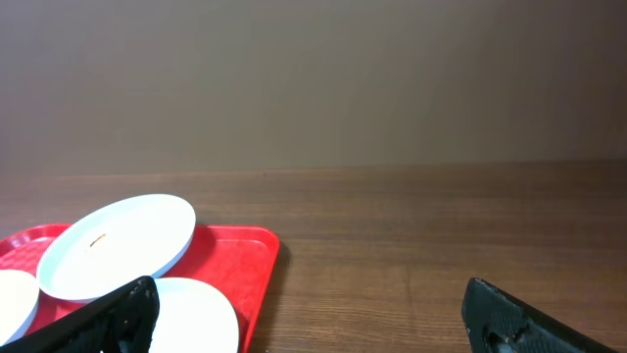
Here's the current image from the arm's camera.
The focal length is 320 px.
hmm, the plate located at <124, 244>... left of my hand or right? Answer in a sentence.

To bring the tool in line with the plate located at <124, 244>, nudge it left.

Q: lateral offset of the tray located at <229, 258> from the end effector's fingertips. Answer in centimeters. A rough figure will do. Answer in a sentence.

The sideways correction needed to align the end effector with the tray located at <229, 258> is 10 cm to the left.

Would the hand remain short of the plate located at <124, 244> following a 16 cm forward move along its axis?

yep

Suppose you drive the end effector forward by 10 cm. Would you still come up short of the tray located at <229, 258>?

yep

